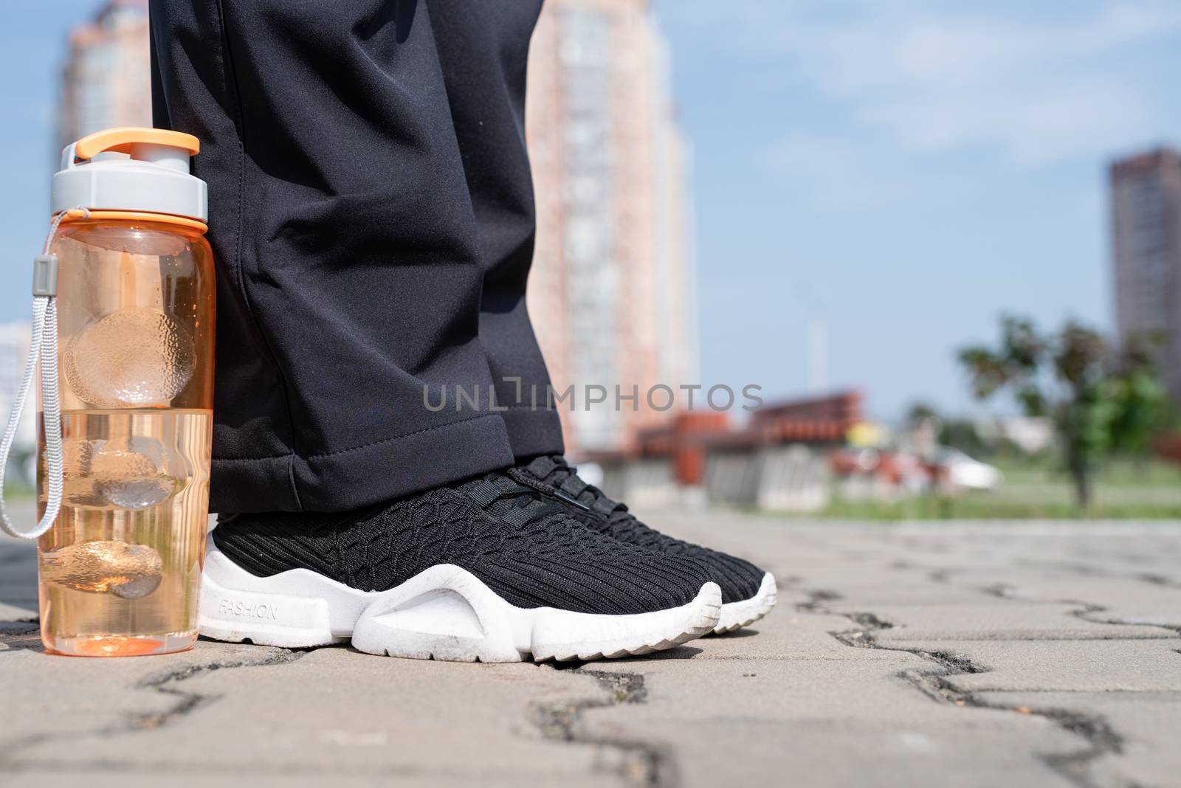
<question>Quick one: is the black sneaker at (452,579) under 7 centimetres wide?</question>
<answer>no</answer>
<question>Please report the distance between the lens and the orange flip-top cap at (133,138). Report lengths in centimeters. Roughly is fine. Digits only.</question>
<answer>88</answer>
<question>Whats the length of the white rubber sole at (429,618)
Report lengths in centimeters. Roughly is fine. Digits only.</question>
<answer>27</answer>
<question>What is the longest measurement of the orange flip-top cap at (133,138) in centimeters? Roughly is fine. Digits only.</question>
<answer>6</answer>
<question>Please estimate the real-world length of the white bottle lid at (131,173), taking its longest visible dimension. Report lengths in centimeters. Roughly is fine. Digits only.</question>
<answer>8</answer>
